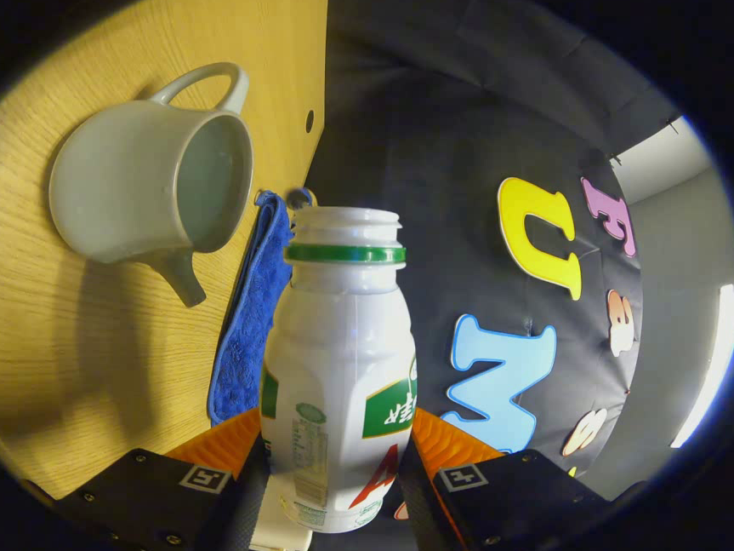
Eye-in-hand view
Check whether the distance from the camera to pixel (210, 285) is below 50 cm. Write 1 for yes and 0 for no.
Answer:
1
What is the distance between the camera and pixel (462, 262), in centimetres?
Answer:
About 53.2 cm.
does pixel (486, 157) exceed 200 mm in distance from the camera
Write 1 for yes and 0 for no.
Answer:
1
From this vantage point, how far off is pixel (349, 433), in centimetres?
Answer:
About 7.4 cm.
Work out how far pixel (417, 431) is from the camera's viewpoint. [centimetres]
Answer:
About 10.2 cm.
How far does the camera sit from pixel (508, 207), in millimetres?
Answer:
About 573 mm.
